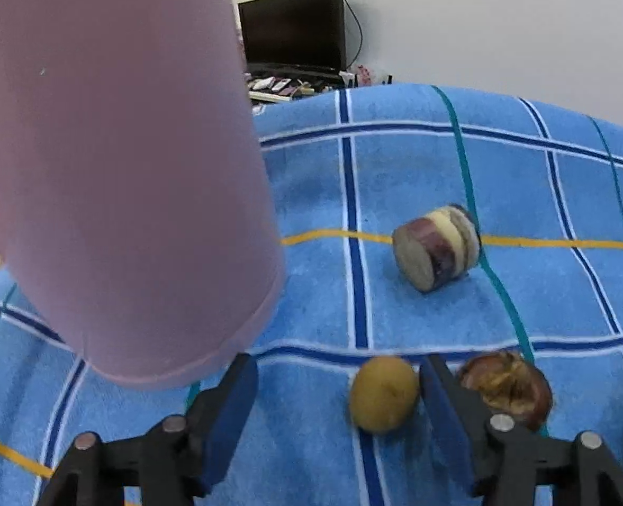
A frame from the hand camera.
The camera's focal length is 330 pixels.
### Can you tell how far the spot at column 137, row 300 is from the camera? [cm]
Roughly 10.1 cm.

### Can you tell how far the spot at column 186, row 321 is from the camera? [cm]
Roughly 11.6 cm.

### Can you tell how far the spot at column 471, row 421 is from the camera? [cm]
Roughly 7.0 cm.

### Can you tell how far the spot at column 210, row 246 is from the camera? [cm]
Roughly 11.2 cm.

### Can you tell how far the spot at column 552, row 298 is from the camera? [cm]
Roughly 14.1 cm.

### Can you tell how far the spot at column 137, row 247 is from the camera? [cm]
Roughly 9.2 cm.

